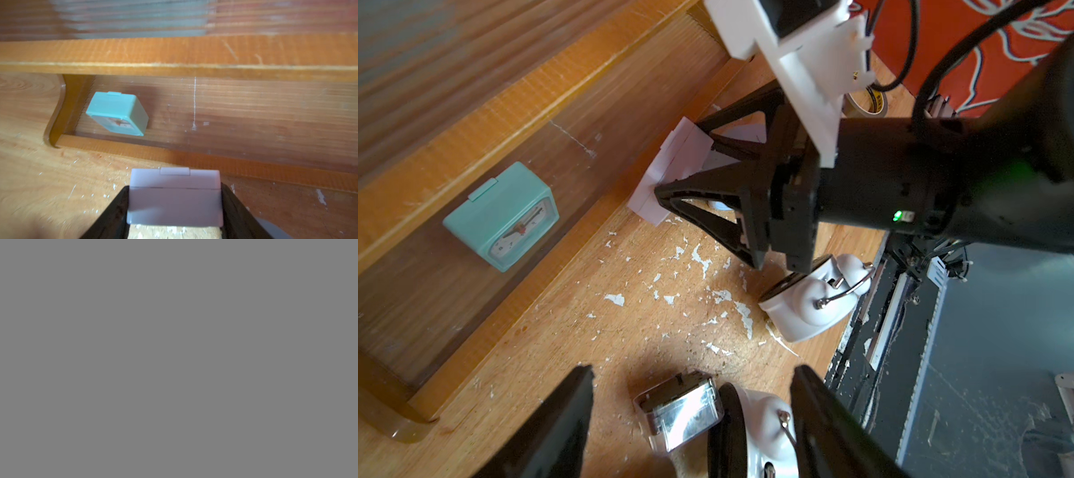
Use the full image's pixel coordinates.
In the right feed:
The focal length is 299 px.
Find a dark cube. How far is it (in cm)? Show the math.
Location: (680, 409)
Endpoints: (645, 428), (717, 390)
Size in pixels = √((717 − 645)² + (428 − 390)²) = 81 px
Actual size ≈ 5.7 cm
Depth = focal length × actual size ÷ size in pixels = 299 × 5.7 ÷ 81 = 21.0 cm
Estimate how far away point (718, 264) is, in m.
0.325
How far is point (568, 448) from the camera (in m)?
0.079
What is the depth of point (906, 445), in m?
0.342
